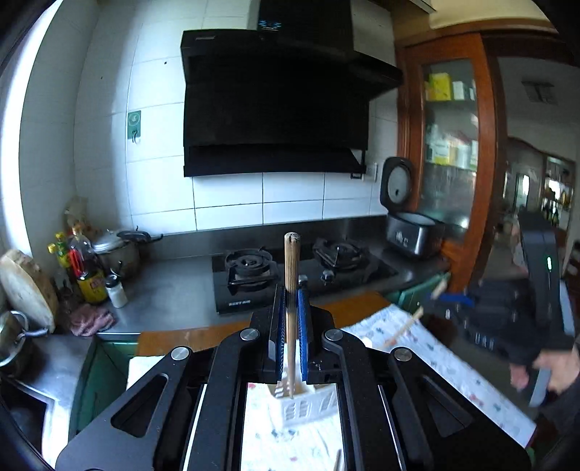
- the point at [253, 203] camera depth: 106.1 cm
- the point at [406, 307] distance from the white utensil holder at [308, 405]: 74.3 cm
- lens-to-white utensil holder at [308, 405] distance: 27.6 cm
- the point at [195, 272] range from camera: 86.4 cm
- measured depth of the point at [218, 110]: 77.4 cm
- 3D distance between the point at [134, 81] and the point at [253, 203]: 87.9 cm
